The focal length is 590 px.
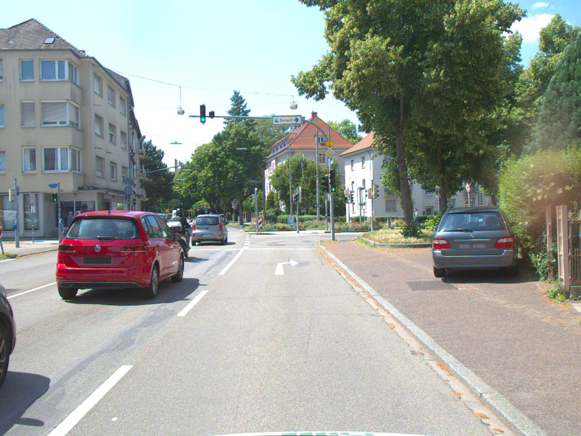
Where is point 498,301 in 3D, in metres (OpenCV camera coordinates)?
(3.44, 1.30, 9.65)

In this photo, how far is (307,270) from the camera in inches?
641

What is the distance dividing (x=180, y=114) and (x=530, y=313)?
35.6 m

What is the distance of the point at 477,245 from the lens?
1197 centimetres

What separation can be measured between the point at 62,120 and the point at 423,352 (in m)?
38.4

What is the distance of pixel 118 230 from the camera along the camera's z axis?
12.3m

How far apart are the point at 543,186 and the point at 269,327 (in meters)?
6.87

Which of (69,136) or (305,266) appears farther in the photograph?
(69,136)

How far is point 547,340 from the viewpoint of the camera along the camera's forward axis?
6.64m

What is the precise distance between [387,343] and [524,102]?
31083mm

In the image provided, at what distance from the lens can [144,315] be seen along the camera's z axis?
9.22m

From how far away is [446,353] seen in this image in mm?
6441

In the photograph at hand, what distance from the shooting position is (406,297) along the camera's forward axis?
10557mm

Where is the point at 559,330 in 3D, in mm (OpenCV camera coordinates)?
(3311, 1315, 7201)

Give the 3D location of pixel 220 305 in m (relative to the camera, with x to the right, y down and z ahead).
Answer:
(-1.21, 1.45, 10.16)

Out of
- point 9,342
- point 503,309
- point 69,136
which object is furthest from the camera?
point 69,136

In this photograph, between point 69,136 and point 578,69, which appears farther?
point 69,136

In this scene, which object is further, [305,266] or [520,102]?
[520,102]

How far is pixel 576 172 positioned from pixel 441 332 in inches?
236

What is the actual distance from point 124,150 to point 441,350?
49.7 meters

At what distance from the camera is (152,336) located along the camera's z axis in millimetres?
7543

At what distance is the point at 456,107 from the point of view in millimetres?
22280

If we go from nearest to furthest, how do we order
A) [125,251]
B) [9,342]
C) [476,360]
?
[9,342] → [476,360] → [125,251]
